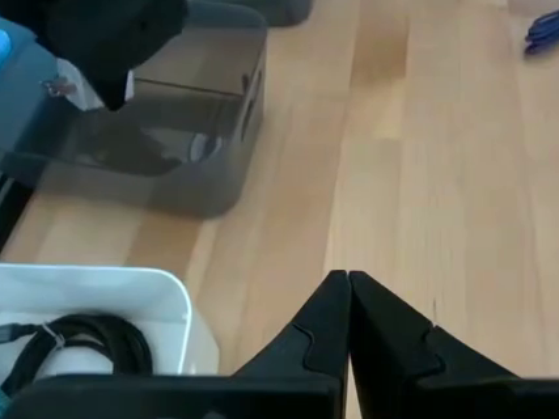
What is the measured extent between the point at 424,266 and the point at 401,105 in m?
0.147

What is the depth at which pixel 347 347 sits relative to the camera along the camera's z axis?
0.065 metres

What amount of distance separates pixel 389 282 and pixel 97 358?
7.25 inches

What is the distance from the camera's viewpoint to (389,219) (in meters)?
0.287

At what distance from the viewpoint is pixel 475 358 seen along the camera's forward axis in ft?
0.198

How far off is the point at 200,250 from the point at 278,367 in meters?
0.242

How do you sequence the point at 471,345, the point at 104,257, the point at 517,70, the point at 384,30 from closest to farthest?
the point at 471,345, the point at 104,257, the point at 517,70, the point at 384,30

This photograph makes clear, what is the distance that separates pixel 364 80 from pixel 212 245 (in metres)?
0.193

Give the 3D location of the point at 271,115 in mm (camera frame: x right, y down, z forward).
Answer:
(-6, -78, 358)

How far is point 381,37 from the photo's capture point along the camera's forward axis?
1.276 ft

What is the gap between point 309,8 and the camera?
16.31 inches

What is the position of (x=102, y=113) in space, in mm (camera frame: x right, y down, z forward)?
(-150, -82, 374)

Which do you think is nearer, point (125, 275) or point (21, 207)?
point (125, 275)

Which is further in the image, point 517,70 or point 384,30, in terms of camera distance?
point 384,30

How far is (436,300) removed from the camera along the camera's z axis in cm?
24.8

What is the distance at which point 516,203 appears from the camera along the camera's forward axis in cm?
27.7

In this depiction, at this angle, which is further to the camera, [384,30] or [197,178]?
[384,30]

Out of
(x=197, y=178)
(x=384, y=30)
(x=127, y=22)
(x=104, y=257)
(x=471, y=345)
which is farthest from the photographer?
(x=384, y=30)

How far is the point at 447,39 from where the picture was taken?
375mm

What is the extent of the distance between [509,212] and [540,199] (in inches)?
0.97

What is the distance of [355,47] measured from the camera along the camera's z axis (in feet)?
1.269

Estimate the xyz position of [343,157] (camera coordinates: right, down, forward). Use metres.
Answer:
(0.050, -0.040, 0.324)

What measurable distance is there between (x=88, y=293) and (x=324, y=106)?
0.226 m
